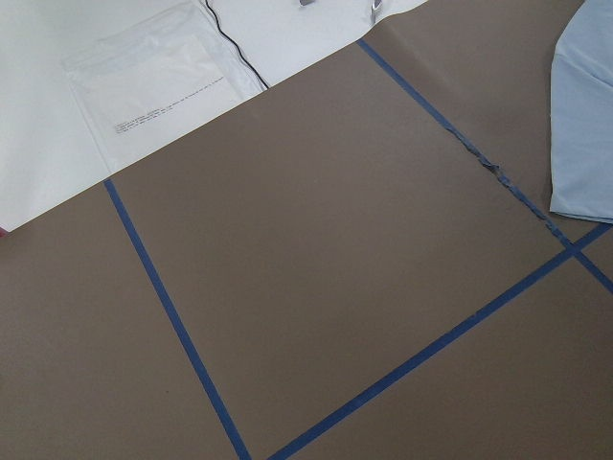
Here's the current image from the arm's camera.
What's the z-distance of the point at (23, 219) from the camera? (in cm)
70.1cm or so.
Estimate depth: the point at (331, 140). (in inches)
I'd say 22.5in.
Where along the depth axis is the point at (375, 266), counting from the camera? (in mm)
Somewhere near 492mm.
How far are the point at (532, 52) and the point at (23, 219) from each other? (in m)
Approximately 0.790m.
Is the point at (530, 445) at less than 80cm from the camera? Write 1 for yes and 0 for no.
1
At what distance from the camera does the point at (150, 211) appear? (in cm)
The camera is 55.2cm from the point at (150, 211).
